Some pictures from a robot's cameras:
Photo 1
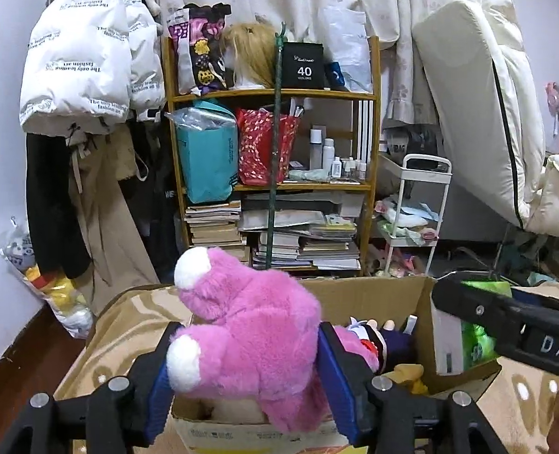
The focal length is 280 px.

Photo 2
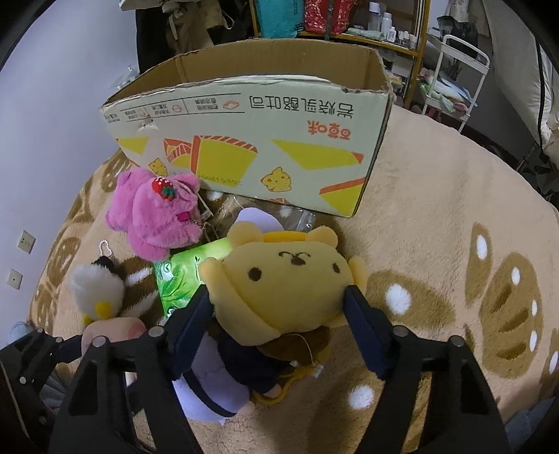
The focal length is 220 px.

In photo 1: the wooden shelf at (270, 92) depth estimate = 82.4 centimetres
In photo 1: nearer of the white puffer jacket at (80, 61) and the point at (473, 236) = the white puffer jacket at (80, 61)
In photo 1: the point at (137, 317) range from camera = 37.9 centimetres
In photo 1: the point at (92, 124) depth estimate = 61.3 centimetres
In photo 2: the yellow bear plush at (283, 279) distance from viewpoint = 10.4 centimetres
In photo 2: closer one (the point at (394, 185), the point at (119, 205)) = the point at (119, 205)
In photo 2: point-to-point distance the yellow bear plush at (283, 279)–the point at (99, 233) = 25.5 centimetres
